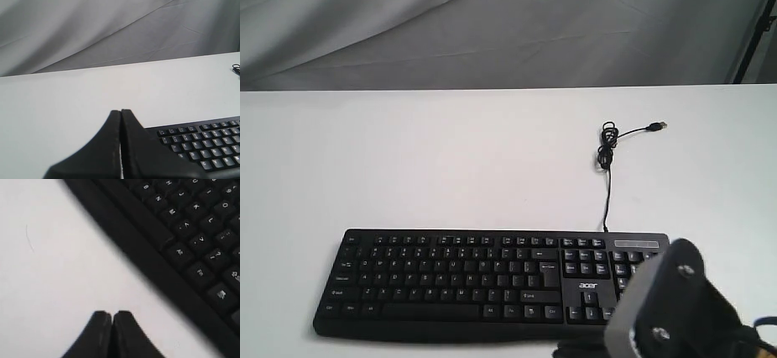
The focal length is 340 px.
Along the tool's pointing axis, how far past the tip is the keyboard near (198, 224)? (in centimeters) Around 18.0 centimetres
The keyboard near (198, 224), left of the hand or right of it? Right
